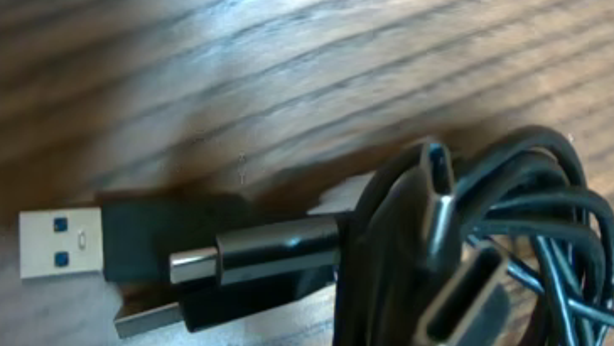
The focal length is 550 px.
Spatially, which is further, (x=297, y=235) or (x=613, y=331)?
(x=613, y=331)

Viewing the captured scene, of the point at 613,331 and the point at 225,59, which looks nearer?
the point at 225,59

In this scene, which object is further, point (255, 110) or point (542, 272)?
point (542, 272)

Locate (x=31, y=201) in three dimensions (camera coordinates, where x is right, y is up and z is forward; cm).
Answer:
(-4.7, -0.5, 10.1)

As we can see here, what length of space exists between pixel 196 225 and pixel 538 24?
0.090m

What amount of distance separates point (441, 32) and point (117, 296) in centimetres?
8.6

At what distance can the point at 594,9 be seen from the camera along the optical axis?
0.427 ft

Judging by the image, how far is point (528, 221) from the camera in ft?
0.396

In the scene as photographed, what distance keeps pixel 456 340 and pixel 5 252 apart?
3.20 inches

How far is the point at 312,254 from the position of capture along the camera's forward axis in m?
0.109

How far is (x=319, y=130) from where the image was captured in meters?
0.115

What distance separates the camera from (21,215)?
10.1 cm

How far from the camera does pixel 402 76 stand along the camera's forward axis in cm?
11.8

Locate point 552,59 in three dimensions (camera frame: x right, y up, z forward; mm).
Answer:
(60, 28, 130)

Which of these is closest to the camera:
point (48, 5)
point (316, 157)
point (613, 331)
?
point (48, 5)

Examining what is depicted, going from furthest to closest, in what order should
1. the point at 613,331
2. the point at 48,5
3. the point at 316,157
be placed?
the point at 613,331 > the point at 316,157 > the point at 48,5

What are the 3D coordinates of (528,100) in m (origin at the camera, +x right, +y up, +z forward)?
(0.055, 0.018, 0.131)

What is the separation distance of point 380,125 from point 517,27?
0.132 ft

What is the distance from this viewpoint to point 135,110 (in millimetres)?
103

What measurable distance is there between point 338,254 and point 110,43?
0.183 feet

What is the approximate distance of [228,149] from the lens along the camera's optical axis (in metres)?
0.110

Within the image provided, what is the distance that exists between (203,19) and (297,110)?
0.080 feet

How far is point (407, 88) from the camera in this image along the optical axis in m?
0.119
